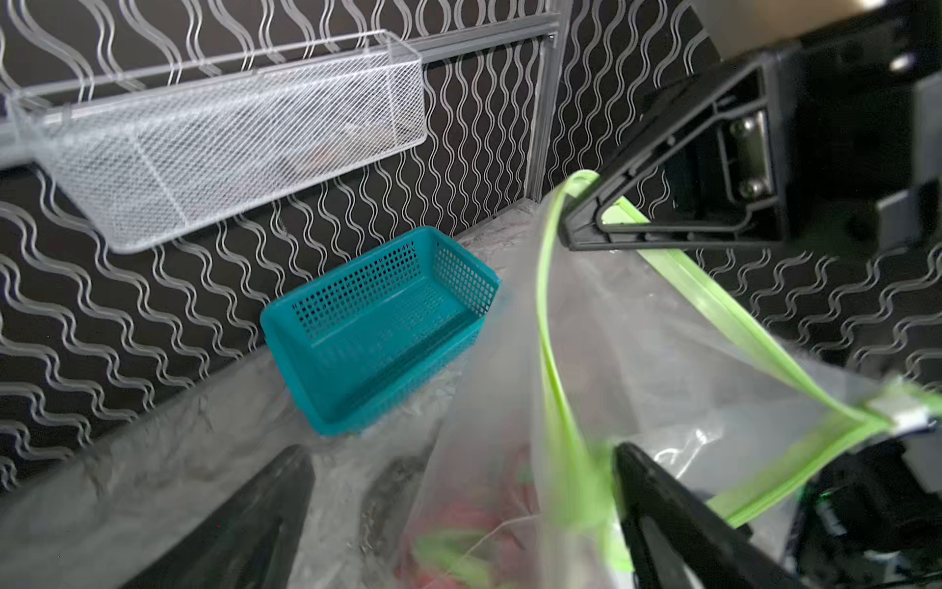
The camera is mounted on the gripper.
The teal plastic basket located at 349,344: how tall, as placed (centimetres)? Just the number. 10.7
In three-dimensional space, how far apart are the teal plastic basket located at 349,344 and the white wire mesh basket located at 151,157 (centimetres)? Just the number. 38.9
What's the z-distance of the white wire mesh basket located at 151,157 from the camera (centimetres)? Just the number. 30.4
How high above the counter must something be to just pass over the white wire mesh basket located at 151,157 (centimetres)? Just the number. 40.9
